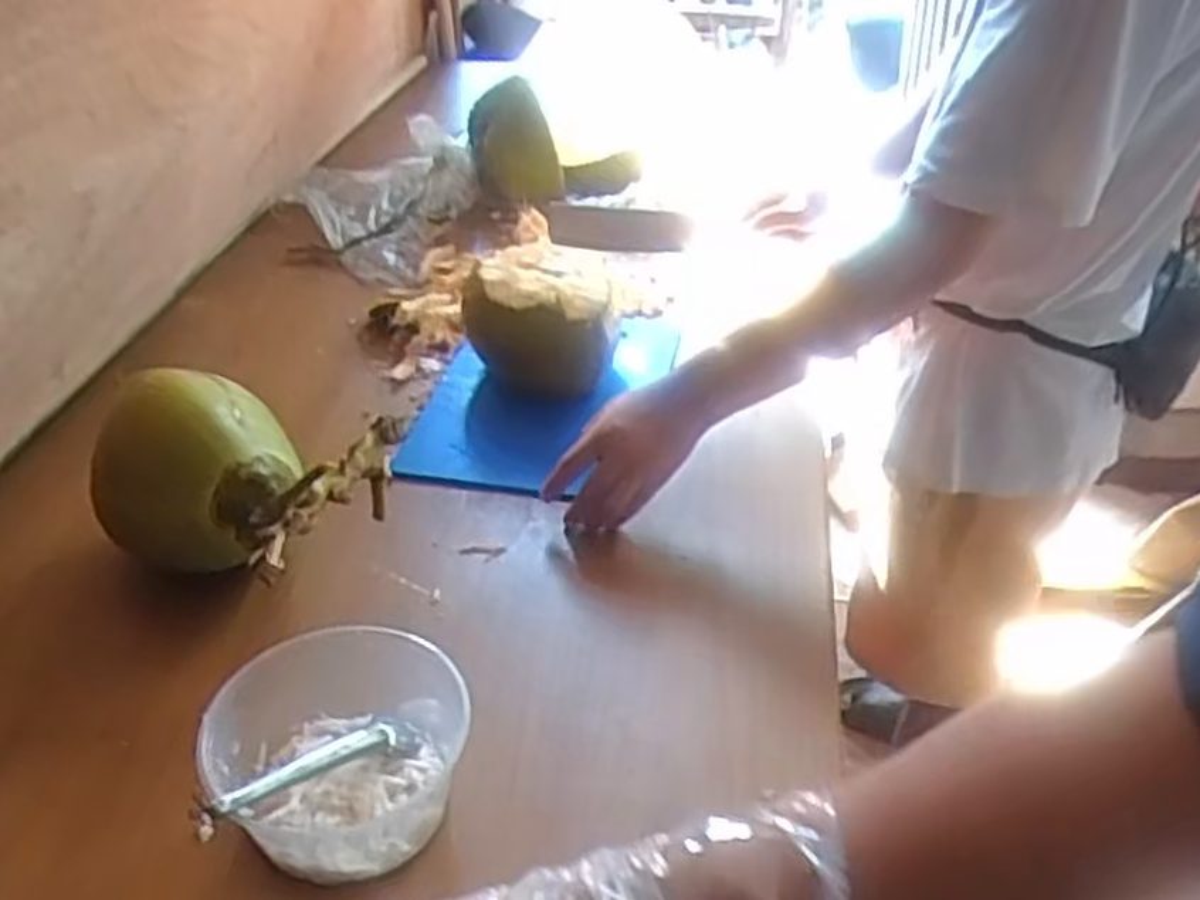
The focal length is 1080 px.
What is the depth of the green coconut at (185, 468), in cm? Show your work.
Opposite edges: (89, 469), (303, 469)
Physical span ≈ 17.6 cm
Span in the image = 303 - 89 = 214 px
Depth = focal length × physical span / span in the image = 1080 × 17.6 / 214 = 88.8 cm
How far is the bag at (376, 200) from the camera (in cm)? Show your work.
Opposite edges: (441, 125), (336, 261)
Physical span ≈ 24.7 cm
Span in the image = √((441 - 336)² + (261 - 125)²) = 172 px
Depth = focal length × physical span / span in the image = 1080 × 24.7 / 172 = 155.1 cm
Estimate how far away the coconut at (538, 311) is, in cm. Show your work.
Opposite edges: (538, 242), (538, 397)
Physical span ≈ 16.8 cm
Span in the image = 397 - 242 = 155 px
Depth = focal length × physical span / span in the image = 1080 × 16.8 / 155 = 117.1 cm
